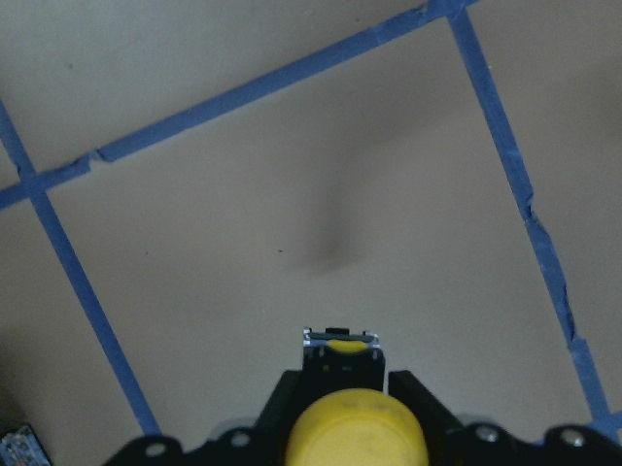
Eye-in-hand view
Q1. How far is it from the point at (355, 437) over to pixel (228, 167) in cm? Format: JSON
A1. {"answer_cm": 16.1}

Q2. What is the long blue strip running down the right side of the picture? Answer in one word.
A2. Tape

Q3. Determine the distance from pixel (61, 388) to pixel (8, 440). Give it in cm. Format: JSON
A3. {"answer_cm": 3.7}

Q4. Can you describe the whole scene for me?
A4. The camera looks down on a plain greyish surface marked out with lines of blue tape. At the bottom edge there is a dark gripper-like mechanism with a rounded yellow object in the middle. A soft shadow falls near the centre of the surface.

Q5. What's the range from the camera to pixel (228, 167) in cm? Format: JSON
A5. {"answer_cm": 23.8}

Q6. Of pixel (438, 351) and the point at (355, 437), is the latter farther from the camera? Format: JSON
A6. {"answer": false}

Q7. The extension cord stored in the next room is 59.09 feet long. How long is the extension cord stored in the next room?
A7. The extension cord is 59.09 feet long.

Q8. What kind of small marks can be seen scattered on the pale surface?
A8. The pale surface has a few small dark specks on it.

